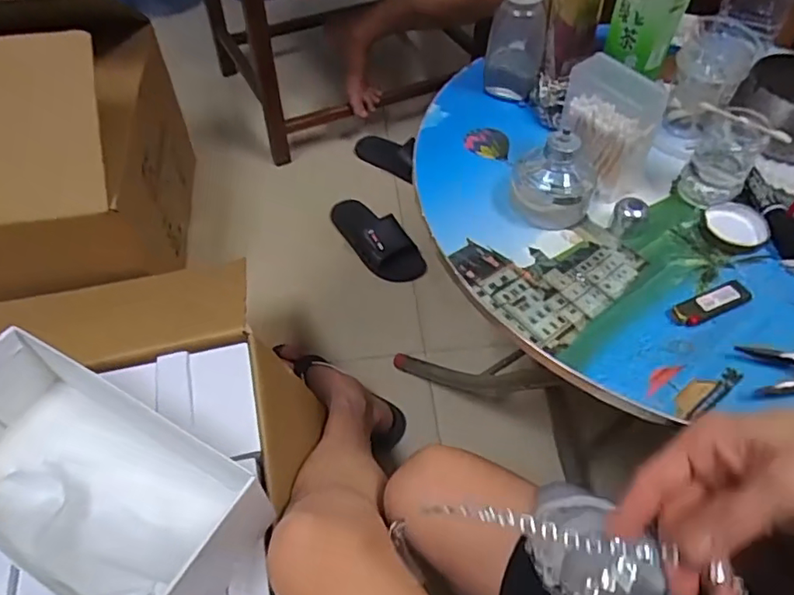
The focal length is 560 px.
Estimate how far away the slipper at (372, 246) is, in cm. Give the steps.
Opposite edges: (346, 199), (409, 281)
Real size across the line of sight: about 20.5 cm
Size in the image = sqrt((409 - 346)^2 + (281 - 199)^2) = 103 px
Distance = focal length * real size / size in the image = 560 * 20.5 / 103 = 111.5 cm
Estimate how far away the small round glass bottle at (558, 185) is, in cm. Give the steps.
Opposite edges: (559, 129), (559, 229)
Real size across the line of sight: about 8.9 cm
Size in the image = 229 - 129 = 100 px
Distance = focal length * real size / size in the image = 560 * 8.9 / 100 = 49.8 cm
